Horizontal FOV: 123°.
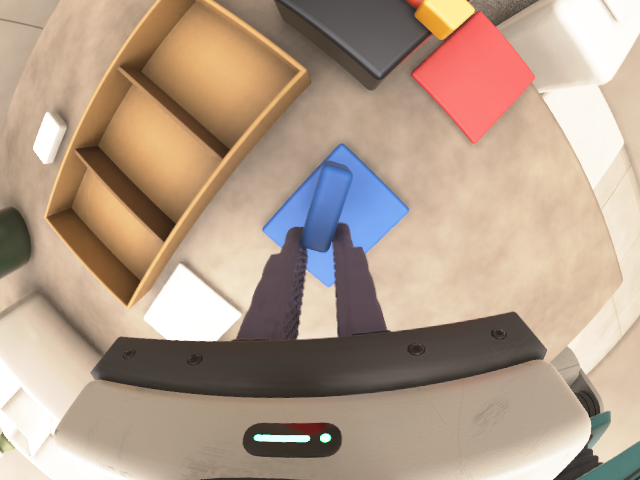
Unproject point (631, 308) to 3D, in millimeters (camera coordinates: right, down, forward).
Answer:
(2190, 482, 1219)

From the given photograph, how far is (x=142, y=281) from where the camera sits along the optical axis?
22.7 cm

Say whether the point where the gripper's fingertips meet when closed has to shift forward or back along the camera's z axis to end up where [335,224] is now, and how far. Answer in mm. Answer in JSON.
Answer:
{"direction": "back", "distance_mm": 38}

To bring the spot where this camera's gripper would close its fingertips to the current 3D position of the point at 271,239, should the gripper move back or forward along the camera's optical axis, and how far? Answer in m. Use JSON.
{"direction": "forward", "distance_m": 0.049}

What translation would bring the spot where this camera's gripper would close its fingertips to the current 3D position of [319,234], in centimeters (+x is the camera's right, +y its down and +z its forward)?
(0.0, -0.4, -3.6)

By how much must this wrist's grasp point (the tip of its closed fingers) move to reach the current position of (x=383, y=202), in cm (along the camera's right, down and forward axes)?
(5.2, -3.1, 2.8)

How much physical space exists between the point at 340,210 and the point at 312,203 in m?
0.016

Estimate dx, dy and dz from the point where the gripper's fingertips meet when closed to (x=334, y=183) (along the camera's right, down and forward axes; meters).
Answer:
(0.008, -0.032, -0.047)

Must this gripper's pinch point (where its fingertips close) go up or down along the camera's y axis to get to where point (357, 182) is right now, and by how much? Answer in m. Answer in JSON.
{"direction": "up", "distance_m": 0.046}

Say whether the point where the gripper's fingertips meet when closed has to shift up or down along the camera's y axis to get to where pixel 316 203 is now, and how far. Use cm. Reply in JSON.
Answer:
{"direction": "up", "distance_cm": 2.1}

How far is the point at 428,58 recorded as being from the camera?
0.646ft

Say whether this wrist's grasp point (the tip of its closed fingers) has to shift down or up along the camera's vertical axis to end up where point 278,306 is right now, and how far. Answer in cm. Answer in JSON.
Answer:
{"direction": "down", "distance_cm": 2.5}

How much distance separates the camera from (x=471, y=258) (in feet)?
0.837

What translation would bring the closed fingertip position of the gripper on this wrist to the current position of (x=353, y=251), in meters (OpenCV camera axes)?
(0.018, 0.005, -0.053)

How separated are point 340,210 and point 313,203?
1.6 cm

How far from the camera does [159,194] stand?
244 mm

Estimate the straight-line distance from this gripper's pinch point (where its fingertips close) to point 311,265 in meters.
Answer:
0.054

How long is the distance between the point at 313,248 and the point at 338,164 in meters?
0.053

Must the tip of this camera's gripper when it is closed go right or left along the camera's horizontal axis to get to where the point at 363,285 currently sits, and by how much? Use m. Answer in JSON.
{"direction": "right", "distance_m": 0.018}

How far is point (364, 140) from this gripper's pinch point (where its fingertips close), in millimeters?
90
